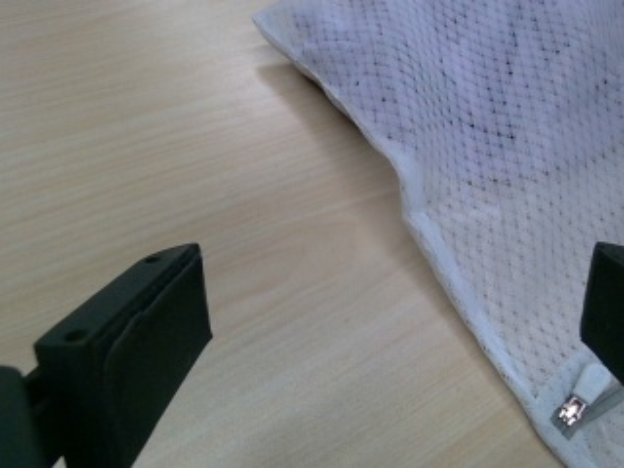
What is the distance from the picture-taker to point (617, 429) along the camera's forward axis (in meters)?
0.16

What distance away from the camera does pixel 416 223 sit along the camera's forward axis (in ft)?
0.65

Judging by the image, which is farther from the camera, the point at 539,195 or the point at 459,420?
the point at 539,195

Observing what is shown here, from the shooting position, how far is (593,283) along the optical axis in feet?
0.28

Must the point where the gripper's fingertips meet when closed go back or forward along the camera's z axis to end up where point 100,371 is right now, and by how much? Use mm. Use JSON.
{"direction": "back", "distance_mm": 50}

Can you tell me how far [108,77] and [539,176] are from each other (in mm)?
261

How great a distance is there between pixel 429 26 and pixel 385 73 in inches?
1.75

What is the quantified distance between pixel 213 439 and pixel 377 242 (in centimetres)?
11.2

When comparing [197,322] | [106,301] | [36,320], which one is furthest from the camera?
[36,320]

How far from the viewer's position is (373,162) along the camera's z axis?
240 mm

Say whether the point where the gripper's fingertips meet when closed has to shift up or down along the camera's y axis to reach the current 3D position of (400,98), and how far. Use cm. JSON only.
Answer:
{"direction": "up", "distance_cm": 8.0}

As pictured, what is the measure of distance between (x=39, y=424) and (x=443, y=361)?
0.15 m

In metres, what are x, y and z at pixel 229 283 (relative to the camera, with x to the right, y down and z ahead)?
(-0.037, 0.023, 0.197)

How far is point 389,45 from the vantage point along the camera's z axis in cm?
22.7

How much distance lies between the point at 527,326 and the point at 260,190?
14.7cm

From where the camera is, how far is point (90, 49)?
283 mm

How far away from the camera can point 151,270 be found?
83 mm

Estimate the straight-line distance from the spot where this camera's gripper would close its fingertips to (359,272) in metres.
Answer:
0.09

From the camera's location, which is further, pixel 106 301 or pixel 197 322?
pixel 197 322

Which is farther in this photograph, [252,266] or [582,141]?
[582,141]

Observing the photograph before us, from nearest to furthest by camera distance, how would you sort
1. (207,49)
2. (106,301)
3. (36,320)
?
1. (106,301)
2. (36,320)
3. (207,49)

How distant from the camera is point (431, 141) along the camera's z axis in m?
0.22

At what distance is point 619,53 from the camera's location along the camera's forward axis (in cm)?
23.7

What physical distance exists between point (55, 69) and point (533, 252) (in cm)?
29.3

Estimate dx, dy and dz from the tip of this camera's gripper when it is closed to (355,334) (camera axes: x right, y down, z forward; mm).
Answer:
(-1, 36, 73)

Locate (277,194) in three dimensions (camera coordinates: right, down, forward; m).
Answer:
(-0.017, -0.021, 0.225)

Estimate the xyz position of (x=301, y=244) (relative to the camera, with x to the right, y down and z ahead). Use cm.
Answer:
(-0.5, 0.5, 20.9)
